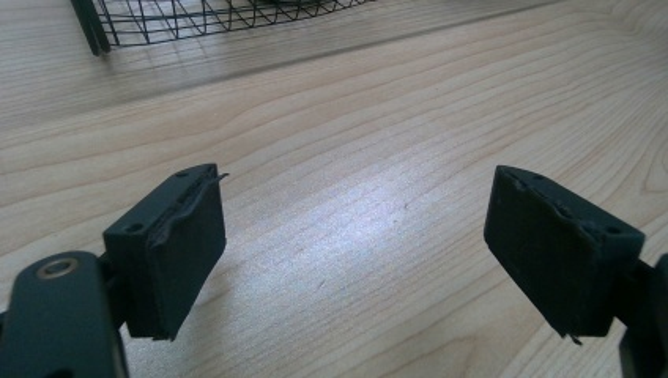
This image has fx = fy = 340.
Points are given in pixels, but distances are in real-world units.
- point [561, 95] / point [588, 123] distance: 1.0 in.
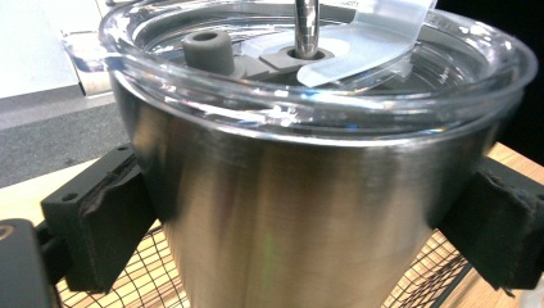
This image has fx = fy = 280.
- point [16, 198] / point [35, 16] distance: 53.2 in.
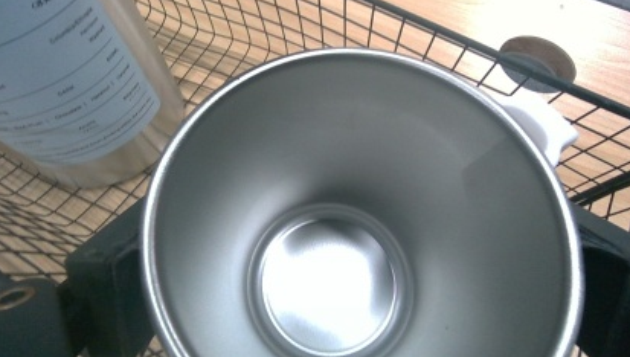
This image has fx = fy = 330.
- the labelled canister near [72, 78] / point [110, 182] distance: 2.8 in.
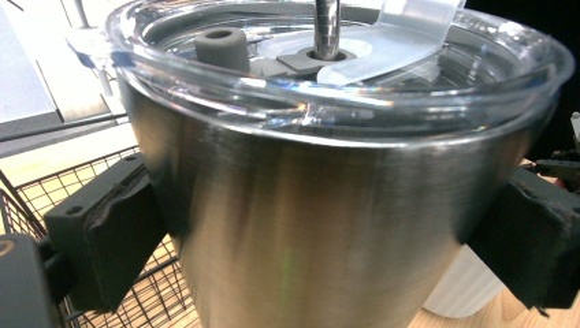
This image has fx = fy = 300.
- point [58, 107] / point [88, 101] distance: 5.8 in.
